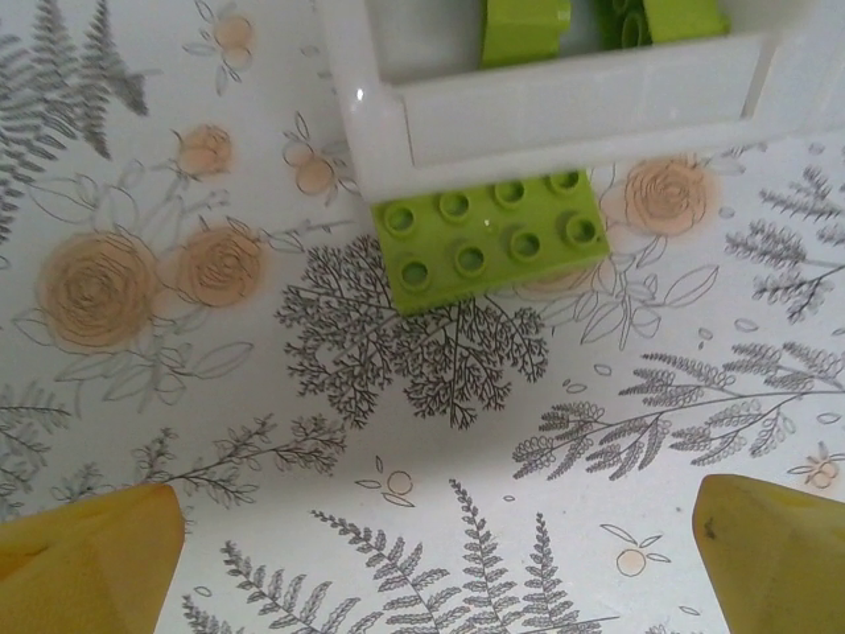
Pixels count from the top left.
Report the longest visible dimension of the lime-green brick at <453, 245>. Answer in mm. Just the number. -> 62
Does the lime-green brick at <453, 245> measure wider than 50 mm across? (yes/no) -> No
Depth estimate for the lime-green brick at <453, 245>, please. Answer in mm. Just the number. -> 146
